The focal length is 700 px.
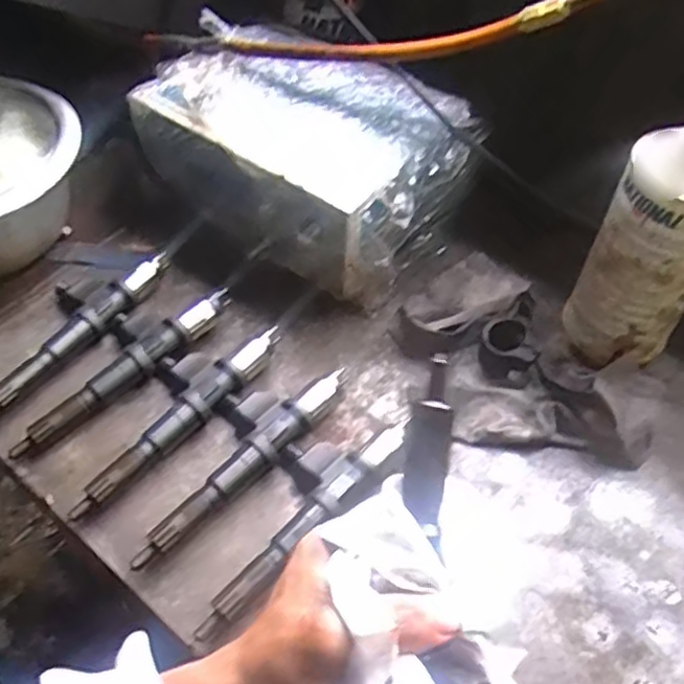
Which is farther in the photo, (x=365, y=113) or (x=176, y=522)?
(x=365, y=113)

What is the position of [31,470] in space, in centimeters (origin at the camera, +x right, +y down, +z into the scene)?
(-23.2, 9.6, 52.5)

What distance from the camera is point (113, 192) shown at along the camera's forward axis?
0.71 metres

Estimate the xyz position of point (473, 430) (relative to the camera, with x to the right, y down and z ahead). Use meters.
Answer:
(0.102, 0.069, 0.546)

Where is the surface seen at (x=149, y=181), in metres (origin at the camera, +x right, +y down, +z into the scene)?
(-0.189, -0.157, 0.687)

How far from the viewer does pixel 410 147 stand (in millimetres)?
595

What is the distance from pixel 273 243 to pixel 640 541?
385 mm

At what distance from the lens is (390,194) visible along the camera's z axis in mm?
574

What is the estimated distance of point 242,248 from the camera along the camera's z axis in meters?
0.65

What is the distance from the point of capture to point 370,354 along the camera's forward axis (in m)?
0.60

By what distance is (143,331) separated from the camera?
0.59 meters

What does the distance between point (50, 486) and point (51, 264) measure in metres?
0.24

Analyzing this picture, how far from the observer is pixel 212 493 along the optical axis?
19.48 inches

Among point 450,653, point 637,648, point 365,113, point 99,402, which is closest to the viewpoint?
point 450,653

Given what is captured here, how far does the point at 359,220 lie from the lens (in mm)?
564

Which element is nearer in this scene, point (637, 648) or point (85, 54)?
point (637, 648)

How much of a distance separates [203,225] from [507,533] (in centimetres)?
38.5

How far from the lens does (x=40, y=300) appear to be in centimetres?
62.6

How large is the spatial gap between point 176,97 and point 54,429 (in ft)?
1.00

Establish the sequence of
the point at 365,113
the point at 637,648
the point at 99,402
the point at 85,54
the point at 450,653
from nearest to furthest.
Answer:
1. the point at 450,653
2. the point at 637,648
3. the point at 99,402
4. the point at 365,113
5. the point at 85,54

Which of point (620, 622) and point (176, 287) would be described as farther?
point (176, 287)

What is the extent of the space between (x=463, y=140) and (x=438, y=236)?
0.326 feet

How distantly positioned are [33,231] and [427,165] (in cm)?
34.6
